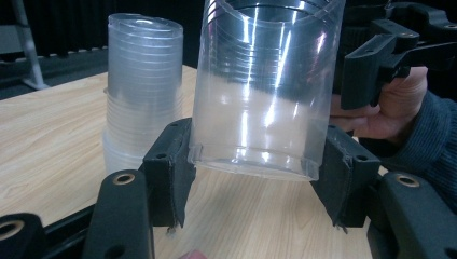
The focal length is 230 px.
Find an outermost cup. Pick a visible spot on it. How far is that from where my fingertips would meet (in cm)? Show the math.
Where the fingertips would meet: at (248, 145), depth: about 11.4 cm
Outermost cup: at (268, 46), depth: about 7.8 cm
Ahead = object depth - fingertip depth = 7.8 - 11.4 = -3.6 cm
Right of the fingertips: about 0.4 cm
Down from the fingertips: about -3.5 cm
Total distance = sqrt(ahead^2 + right^2 + down^2) = sqrt((-3.6)^2 + 0.4^2 + (-3.5)^2) = 5.0 cm
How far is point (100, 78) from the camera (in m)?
0.50
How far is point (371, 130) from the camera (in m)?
0.23
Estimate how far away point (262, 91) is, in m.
0.08
